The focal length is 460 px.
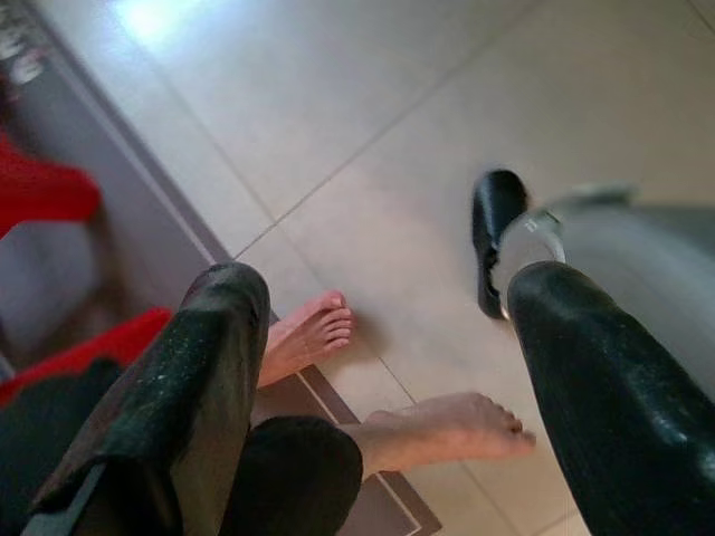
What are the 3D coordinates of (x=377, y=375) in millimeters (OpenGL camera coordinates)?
(23, -160, -672)

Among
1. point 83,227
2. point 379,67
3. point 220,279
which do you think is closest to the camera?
point 220,279

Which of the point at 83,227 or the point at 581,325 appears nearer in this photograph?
the point at 581,325

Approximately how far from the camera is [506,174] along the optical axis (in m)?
0.60

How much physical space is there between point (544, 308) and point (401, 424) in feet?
1.42

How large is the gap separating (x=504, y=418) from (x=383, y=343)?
19.1 centimetres

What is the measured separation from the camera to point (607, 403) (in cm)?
6.5

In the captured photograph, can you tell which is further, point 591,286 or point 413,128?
point 413,128

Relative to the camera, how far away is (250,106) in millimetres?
653

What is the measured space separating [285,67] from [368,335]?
1.311 feet

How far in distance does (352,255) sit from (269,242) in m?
0.12

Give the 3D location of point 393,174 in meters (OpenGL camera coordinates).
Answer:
(0.045, 0.127, -0.630)

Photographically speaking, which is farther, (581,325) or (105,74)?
(105,74)

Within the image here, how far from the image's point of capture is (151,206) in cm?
69.7

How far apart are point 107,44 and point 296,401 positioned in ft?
2.00

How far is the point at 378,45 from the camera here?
2.021 feet

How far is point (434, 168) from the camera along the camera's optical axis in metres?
0.62

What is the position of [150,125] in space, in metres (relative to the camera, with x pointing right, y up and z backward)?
(-0.316, 0.212, -0.679)

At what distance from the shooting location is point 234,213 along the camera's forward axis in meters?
0.68

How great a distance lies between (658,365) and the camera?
6.1 centimetres

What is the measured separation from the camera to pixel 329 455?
314 mm

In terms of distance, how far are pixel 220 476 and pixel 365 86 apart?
24.43 inches

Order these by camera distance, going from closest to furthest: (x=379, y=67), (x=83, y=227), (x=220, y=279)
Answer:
(x=220, y=279)
(x=379, y=67)
(x=83, y=227)
